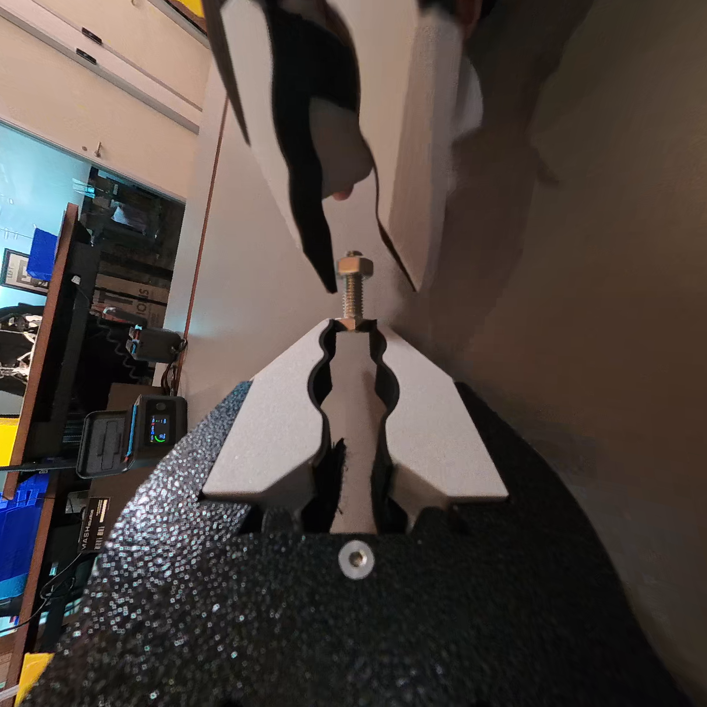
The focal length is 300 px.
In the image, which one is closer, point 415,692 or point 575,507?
point 415,692

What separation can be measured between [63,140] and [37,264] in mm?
2605

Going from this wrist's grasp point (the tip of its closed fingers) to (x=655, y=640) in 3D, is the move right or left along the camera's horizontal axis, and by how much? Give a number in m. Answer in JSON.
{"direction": "right", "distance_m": 0.073}

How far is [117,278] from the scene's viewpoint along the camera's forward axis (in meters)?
3.26

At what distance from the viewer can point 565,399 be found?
93 millimetres

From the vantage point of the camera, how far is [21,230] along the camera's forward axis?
8.831ft

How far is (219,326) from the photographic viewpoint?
0.34 meters

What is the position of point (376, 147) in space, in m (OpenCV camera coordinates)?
(0.007, -0.058, 0.083)

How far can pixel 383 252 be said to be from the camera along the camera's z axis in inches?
6.43

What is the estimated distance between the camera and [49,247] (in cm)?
140.9

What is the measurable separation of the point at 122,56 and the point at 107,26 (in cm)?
26.7

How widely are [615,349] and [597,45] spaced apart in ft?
0.35

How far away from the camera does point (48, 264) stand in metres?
1.41

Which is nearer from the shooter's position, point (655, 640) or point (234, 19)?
point (655, 640)

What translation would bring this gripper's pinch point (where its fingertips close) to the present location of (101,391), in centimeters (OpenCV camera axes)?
(-116.5, 18.9, 121.6)

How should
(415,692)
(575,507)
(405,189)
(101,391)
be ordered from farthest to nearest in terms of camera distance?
(101,391), (405,189), (575,507), (415,692)

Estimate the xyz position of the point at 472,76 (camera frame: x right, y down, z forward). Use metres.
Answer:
(0.042, -0.097, 0.104)

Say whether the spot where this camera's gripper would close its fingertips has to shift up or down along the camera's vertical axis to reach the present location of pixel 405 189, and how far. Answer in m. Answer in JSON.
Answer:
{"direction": "up", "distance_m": 0.032}

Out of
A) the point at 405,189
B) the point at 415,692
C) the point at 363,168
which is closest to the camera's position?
the point at 415,692

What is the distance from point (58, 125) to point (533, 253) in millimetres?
4544

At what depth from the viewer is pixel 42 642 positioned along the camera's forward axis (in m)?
1.26

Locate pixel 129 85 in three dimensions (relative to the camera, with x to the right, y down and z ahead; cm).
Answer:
(-239.9, -287.3, 318.1)

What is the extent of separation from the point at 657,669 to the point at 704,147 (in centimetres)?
11.9

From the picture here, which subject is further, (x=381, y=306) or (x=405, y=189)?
(x=381, y=306)

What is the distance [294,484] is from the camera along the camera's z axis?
0.07 m

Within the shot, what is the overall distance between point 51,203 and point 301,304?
4.12m

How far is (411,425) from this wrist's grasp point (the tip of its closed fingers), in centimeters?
8.2
